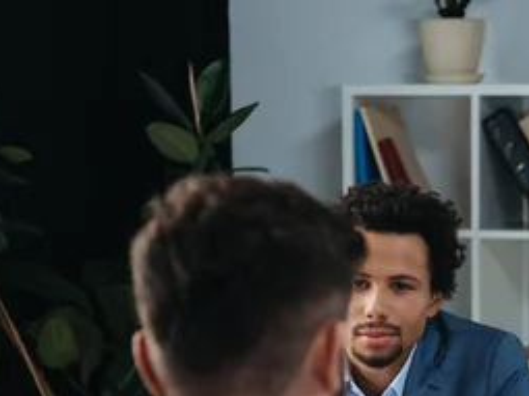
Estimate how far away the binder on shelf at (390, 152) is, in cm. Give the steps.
Edges: (363, 103), (430, 189)
True span ≈ 27.4 cm
Span in pixels = √((430 − 363)² + (189 − 103)²) = 109 px
Focal length ≈ 2910 px
Depth = focal length × true span / span in pixels = 2910 × 27.4 / 109 = 731.5 cm
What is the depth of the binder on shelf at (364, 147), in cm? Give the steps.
Edges: (359, 108), (363, 183)
True span ≈ 18.8 cm
Span in pixels = √((363 − 359)² + (183 − 108)²) = 75 px
Depth = focal length × true span / span in pixels = 2910 × 18.8 / 75 = 729.4 cm
